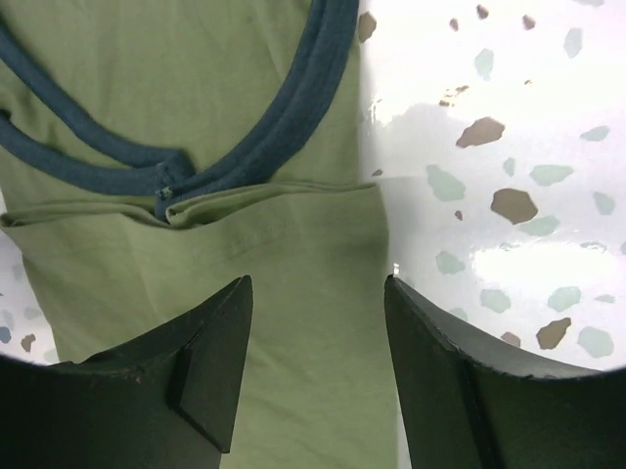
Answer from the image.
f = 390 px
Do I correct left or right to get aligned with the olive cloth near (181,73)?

Left.

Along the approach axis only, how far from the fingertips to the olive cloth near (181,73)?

11.3 cm.

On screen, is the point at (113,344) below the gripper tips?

Yes.

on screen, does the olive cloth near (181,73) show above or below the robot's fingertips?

Above.

